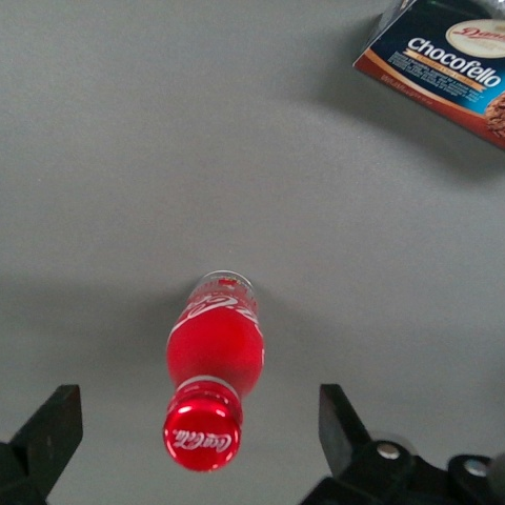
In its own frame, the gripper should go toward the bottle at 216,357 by 0.7 cm to the right and 0.1 cm up.
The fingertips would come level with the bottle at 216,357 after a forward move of 3.4 cm.
